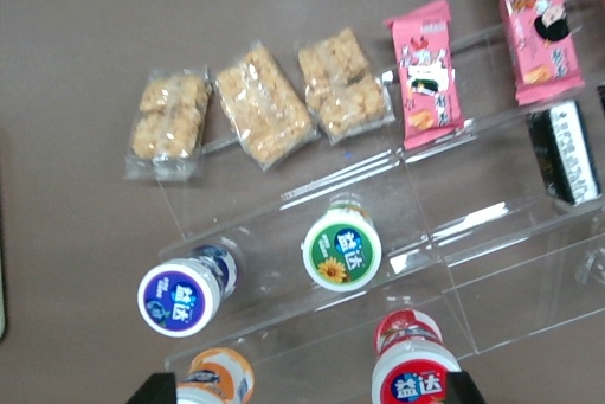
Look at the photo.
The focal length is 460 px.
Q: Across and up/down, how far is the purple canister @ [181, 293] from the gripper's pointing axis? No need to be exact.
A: The sideways and vertical offset from the gripper's axis to the purple canister @ [181, 293] is 11 cm left and 2 cm down.
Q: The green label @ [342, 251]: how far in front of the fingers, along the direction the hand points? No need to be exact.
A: For the fingertips to be even with the green label @ [342, 251], the arm must advance 17 cm.
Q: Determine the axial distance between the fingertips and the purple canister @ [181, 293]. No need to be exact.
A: Measured along the approach axis, the fingertips are short of the purple canister @ [181, 293] by 17 cm.
